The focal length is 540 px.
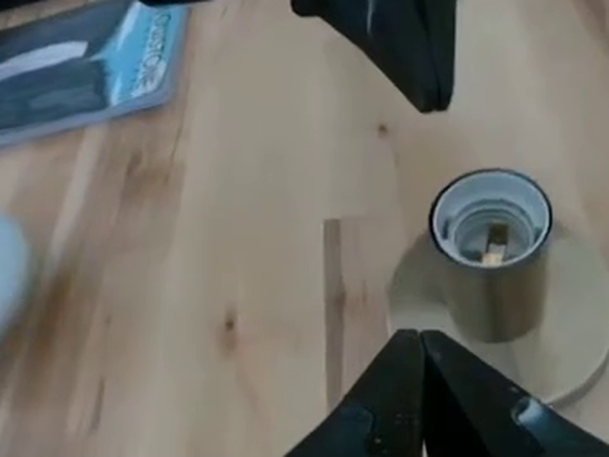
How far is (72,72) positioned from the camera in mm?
431

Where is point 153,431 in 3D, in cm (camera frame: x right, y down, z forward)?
(-6.7, 9.2, 24.9)

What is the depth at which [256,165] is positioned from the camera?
0.322 m

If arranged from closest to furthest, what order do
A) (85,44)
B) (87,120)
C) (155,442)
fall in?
(155,442) < (87,120) < (85,44)

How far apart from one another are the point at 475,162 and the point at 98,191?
9.05 inches

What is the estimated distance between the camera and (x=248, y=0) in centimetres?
42.1

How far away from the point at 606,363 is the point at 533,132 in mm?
130

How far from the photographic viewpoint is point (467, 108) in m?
0.295

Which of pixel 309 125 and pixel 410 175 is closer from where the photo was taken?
pixel 410 175

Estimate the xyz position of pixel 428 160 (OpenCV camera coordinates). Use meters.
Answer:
(0.067, -0.036, 0.283)

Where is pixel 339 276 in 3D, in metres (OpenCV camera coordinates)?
(0.018, 0.024, 0.261)

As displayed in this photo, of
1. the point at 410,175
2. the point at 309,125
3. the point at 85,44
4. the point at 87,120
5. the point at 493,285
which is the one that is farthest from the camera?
the point at 85,44

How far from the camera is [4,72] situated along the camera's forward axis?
461mm

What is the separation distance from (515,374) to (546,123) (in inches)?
5.63

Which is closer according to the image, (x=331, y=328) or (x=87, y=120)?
(x=331, y=328)

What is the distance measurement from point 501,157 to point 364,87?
10.1 centimetres

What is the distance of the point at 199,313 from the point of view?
0.277 meters

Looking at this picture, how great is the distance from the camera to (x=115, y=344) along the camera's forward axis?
0.283 m

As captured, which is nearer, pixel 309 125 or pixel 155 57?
pixel 309 125

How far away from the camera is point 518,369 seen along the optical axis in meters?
0.195

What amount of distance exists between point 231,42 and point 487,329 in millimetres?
291

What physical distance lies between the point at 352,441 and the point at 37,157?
0.390 metres

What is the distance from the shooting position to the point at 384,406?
6.9cm
